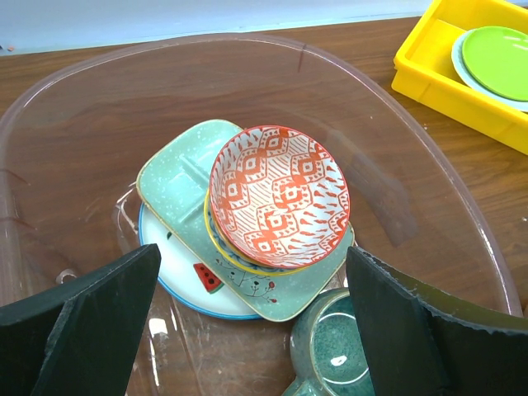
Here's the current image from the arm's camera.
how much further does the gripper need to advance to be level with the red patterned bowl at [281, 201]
0.117m
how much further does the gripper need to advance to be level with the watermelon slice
0.067m
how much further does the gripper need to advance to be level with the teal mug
0.015m
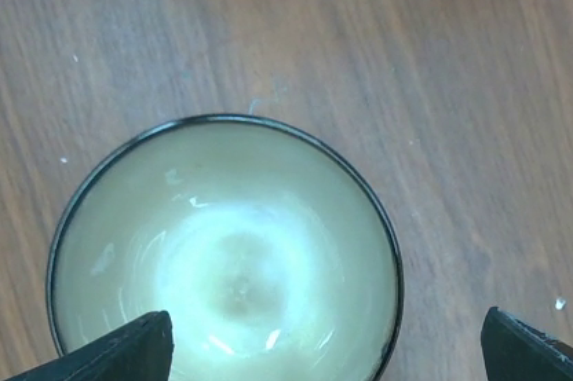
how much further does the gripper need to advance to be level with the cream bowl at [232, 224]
0.088m
